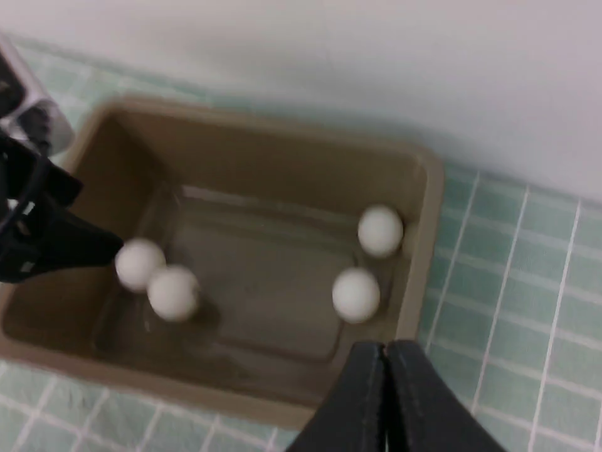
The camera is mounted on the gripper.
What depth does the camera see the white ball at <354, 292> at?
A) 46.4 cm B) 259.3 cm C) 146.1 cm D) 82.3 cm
A
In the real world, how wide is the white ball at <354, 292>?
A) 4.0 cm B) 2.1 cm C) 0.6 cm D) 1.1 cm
A
